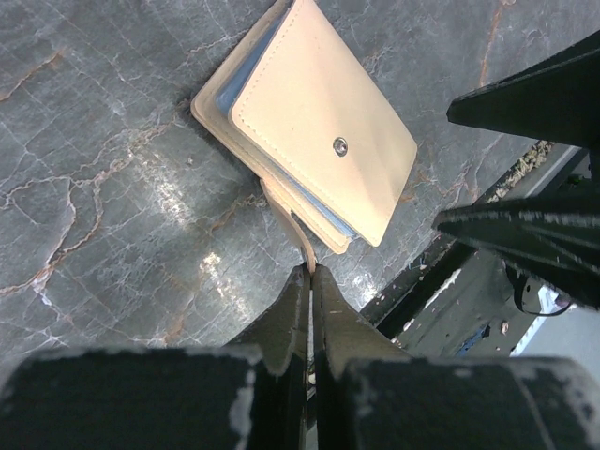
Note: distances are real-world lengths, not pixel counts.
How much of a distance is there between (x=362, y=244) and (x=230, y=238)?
8.1 cm

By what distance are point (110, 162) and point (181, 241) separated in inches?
1.61

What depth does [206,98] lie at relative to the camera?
0.162 m

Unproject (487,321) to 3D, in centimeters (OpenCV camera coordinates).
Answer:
(14.7, 7.6, 31.1)

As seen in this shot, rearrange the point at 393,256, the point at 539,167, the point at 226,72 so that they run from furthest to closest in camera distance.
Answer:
the point at 539,167, the point at 393,256, the point at 226,72

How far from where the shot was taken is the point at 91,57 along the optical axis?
146 millimetres

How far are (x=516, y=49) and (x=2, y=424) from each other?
357 millimetres

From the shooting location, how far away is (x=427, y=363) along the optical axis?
33 millimetres

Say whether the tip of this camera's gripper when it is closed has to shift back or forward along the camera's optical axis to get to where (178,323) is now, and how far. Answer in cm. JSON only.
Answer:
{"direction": "forward", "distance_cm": 2.6}

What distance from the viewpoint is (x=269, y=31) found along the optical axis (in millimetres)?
169

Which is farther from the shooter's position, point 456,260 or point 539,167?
point 539,167

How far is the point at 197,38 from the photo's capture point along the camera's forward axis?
0.545 ft

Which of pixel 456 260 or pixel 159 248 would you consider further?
pixel 456 260

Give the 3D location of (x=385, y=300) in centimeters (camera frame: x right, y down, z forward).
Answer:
(5.7, 5.0, 26.6)

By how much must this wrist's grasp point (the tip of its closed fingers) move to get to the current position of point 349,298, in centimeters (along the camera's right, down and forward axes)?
(2.3, 2.3, 8.1)

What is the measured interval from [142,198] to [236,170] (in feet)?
0.138

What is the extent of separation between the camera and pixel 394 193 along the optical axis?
0.702 ft

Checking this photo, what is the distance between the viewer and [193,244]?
0.574ft

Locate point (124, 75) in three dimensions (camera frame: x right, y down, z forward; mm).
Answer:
(-65, -55, 153)

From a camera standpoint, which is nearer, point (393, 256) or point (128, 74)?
point (128, 74)

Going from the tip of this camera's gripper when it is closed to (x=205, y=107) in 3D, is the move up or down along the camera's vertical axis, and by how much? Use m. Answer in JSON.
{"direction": "up", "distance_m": 0.065}

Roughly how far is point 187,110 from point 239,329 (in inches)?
3.96

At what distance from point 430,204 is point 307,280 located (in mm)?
157

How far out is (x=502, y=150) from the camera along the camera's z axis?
0.303 metres

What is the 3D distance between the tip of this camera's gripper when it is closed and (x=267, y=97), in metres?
0.071

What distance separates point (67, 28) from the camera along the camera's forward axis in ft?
0.464

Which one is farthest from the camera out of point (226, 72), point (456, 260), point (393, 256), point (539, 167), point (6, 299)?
point (539, 167)
